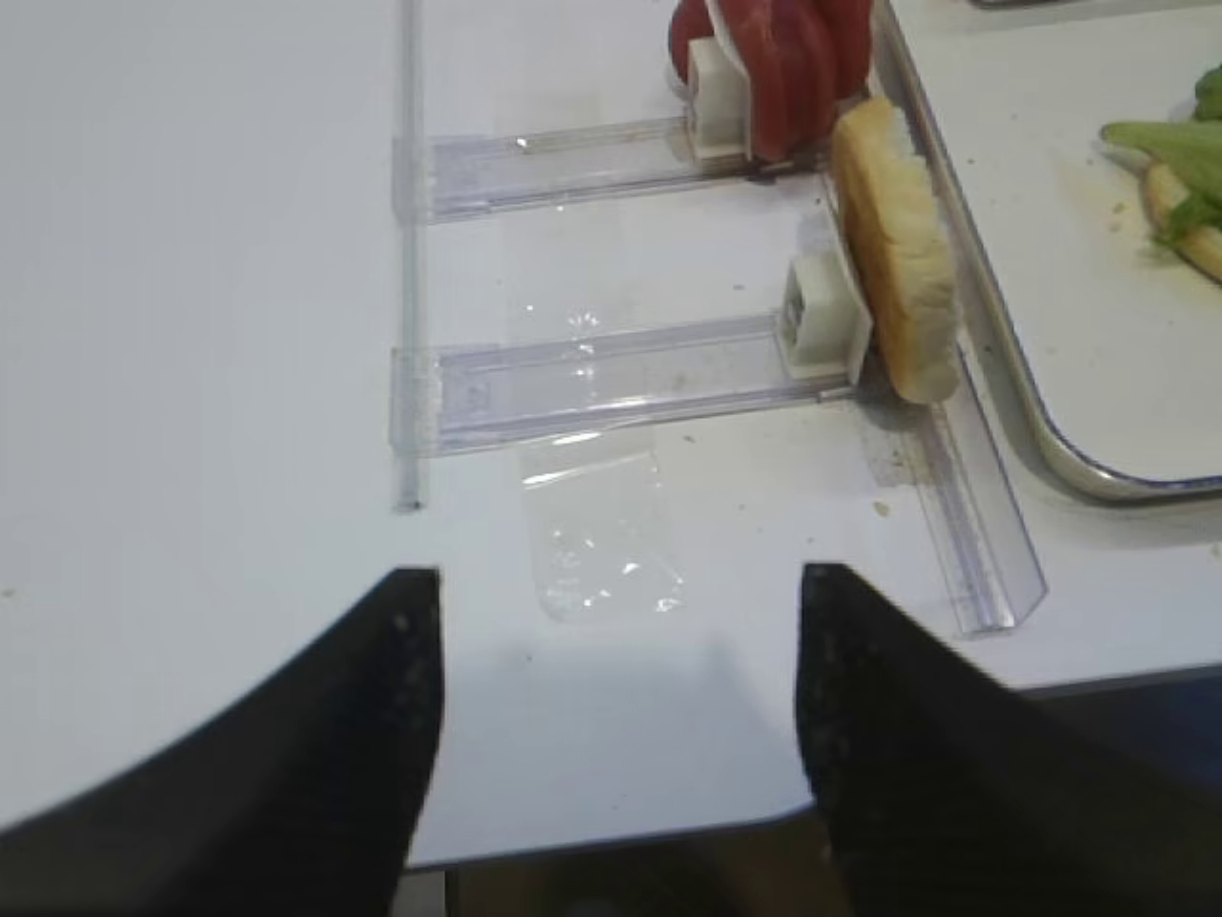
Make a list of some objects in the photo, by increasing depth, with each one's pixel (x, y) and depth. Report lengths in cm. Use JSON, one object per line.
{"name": "bread slice", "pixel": [892, 230], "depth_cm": 23.9}
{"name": "white plastic block", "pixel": [825, 319], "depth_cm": 28.2}
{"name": "clear plastic sheet", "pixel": [602, 545], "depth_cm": 29.0}
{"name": "clear acrylic rack", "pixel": [497, 394], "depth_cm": 32.0}
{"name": "white plastic block", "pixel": [718, 92], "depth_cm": 33.8}

